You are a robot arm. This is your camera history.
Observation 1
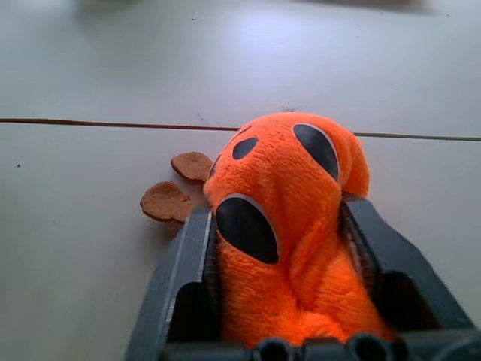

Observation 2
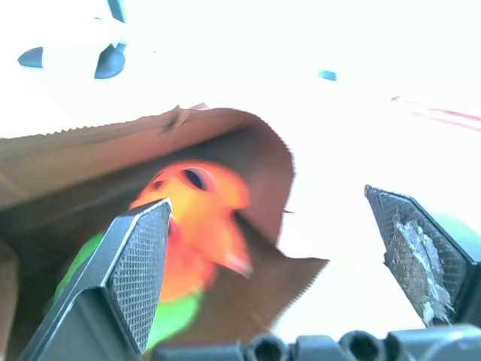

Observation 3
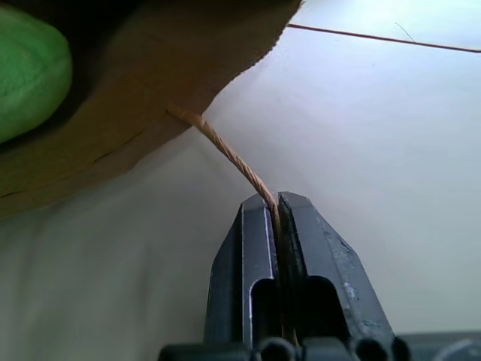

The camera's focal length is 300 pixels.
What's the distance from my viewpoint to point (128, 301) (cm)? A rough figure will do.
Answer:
about 10 centimeters
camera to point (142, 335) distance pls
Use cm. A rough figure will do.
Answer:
about 9 centimeters
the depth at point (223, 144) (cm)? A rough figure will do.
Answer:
about 9 centimeters
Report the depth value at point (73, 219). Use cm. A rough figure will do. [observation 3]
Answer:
about 11 centimeters
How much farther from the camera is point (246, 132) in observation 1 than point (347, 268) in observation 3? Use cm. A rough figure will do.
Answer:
3 centimeters
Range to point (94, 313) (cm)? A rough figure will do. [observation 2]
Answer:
about 6 centimeters
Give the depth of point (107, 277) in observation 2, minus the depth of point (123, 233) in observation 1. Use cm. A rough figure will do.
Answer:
-4 centimeters
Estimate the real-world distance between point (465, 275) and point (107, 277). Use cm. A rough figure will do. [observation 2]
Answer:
about 7 centimeters
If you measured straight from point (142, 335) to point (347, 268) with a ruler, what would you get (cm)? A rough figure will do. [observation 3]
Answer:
about 7 centimeters
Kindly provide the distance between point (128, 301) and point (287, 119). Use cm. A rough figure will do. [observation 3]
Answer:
about 10 centimeters
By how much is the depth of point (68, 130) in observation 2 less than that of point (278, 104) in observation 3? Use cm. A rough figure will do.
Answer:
3 centimeters
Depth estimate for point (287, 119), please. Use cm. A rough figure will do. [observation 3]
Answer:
about 14 centimeters
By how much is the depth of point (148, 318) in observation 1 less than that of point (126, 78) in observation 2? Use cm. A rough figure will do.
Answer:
43 centimeters
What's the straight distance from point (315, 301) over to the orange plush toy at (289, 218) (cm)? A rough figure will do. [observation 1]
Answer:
about 2 centimeters
